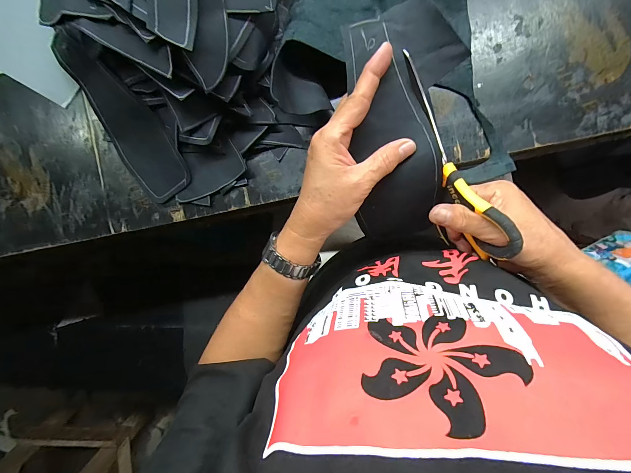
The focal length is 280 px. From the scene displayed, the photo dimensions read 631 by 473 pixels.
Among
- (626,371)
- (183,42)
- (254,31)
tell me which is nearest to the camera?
(626,371)

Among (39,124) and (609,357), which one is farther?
(39,124)

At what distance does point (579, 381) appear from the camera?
0.148 m

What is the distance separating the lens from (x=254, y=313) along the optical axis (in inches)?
11.08

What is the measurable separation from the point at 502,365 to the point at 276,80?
266mm

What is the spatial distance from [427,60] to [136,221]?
0.358 metres

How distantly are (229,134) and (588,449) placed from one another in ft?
1.143

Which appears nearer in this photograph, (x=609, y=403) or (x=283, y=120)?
(x=609, y=403)

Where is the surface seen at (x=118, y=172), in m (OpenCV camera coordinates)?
(-0.237, -0.076, 0.340)

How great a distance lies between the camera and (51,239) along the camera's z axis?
1.182 ft

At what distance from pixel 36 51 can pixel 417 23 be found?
0.398 meters

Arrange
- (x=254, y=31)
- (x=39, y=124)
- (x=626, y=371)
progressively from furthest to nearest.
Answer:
(x=39, y=124), (x=254, y=31), (x=626, y=371)

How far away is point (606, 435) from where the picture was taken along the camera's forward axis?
5.03 inches

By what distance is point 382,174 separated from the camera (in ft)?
0.783

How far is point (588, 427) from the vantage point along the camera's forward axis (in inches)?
5.17

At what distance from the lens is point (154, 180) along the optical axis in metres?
0.333

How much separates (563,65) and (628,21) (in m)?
0.069

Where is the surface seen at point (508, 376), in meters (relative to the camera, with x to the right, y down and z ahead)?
(0.106, 0.077, 0.155)

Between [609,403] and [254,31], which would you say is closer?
[609,403]

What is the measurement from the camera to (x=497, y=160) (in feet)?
0.938

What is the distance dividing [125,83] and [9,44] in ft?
0.421

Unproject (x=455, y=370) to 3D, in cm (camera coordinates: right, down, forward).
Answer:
(8.2, 7.8, 16.5)

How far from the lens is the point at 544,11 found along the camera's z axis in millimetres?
284
